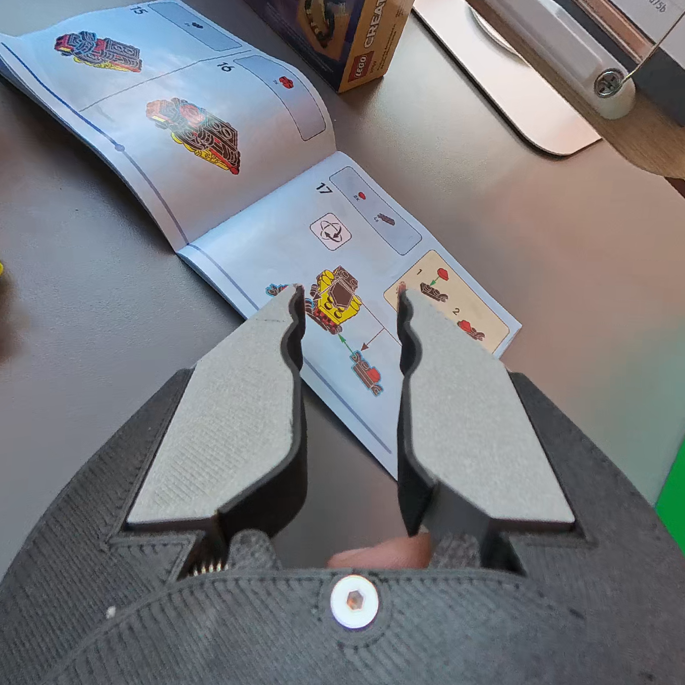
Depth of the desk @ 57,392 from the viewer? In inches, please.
5.5 inches
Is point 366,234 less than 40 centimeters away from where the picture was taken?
yes
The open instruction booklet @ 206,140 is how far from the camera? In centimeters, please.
16.6 centimeters
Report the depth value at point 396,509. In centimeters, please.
15.6 centimeters
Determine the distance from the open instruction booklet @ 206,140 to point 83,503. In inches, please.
5.9 inches
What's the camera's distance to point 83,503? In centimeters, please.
6.7 centimeters
